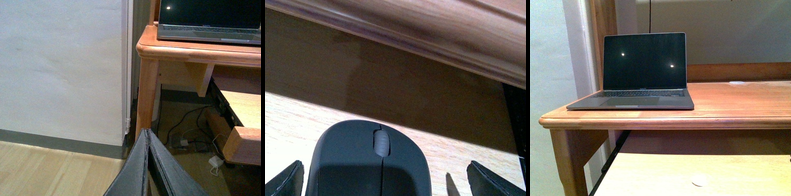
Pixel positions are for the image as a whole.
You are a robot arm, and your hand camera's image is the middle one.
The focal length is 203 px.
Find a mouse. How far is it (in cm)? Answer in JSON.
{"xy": [366, 193], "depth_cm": 8.3}
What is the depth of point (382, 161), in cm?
9.3
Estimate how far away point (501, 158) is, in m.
0.146
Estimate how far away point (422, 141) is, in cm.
13.6
